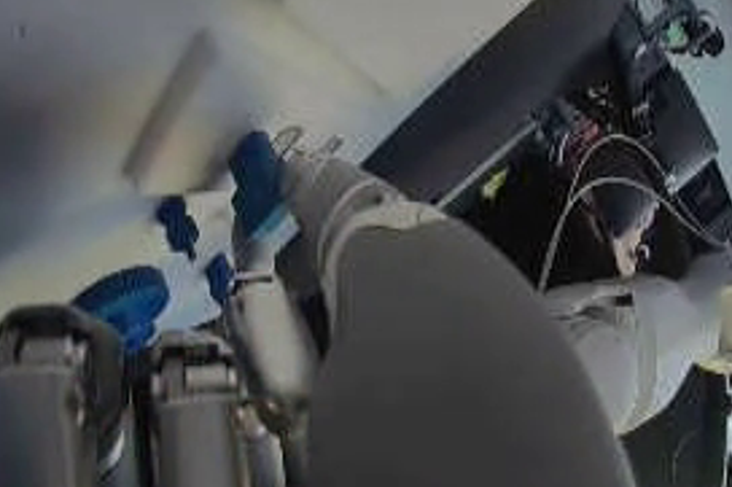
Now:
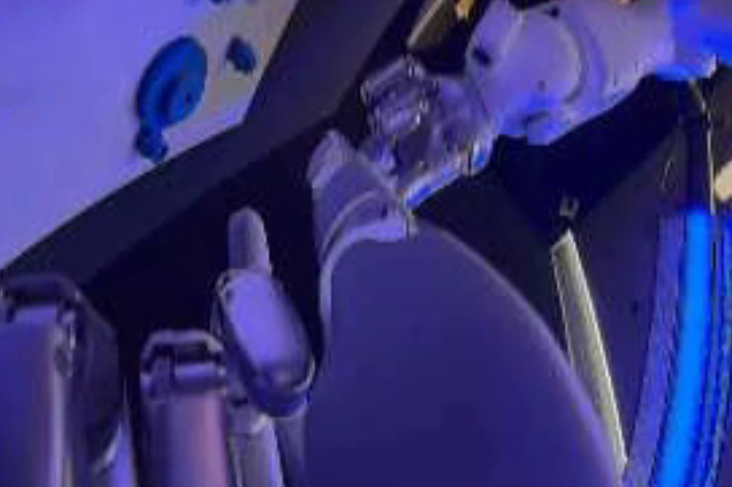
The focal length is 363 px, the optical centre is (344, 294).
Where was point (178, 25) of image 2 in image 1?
[120, 266]
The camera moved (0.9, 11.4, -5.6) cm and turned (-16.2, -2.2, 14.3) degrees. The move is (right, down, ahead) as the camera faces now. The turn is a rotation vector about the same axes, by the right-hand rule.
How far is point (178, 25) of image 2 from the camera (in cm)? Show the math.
Match in image 1: (120, 266)
Lens distortion: too large to triangulate
Depth by eye ≈ 19.8 cm
